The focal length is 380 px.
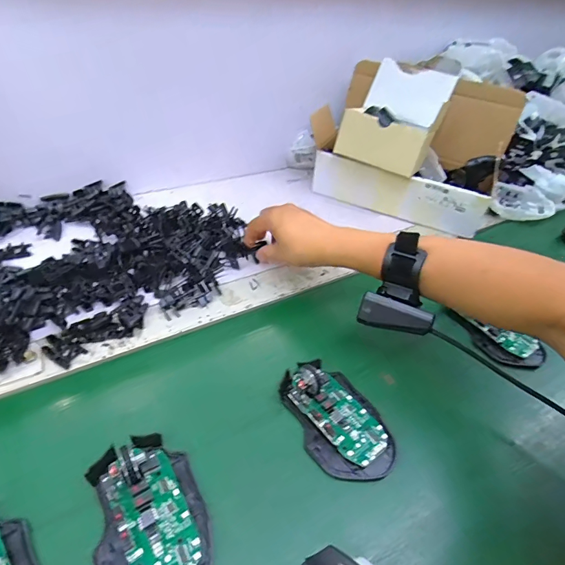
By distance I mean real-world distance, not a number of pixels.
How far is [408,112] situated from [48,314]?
60.2cm

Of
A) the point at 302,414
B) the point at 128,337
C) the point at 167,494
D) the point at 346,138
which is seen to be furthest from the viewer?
the point at 346,138

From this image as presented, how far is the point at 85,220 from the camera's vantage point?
52.9 cm

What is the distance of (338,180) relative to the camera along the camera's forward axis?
0.622 metres

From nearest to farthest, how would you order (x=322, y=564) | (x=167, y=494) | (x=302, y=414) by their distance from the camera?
(x=322, y=564), (x=167, y=494), (x=302, y=414)

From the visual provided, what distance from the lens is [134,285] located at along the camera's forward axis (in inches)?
16.89

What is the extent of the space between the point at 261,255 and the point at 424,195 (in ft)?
0.912

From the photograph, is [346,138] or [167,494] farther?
[346,138]

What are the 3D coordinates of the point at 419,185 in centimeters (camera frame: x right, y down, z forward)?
(20.7, -14.6, 57.6)

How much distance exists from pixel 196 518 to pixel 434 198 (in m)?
0.514

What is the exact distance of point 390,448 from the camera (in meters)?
0.326

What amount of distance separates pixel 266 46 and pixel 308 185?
26.0 centimetres

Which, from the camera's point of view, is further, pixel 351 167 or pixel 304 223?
pixel 351 167

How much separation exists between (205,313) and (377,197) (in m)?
0.347

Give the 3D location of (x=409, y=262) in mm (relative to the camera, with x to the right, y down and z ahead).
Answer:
(117, -18, 353)

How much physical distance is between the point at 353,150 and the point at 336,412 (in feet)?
1.313

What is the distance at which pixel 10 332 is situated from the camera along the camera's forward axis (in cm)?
36.7

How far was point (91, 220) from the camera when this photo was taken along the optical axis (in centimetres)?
52.7

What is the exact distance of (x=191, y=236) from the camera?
1.629 feet

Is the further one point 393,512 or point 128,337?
point 128,337

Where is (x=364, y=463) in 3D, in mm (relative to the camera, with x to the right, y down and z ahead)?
(66, 147, 310)

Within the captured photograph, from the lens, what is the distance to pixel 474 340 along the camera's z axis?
0.431 m

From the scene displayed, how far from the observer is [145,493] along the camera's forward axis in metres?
0.277
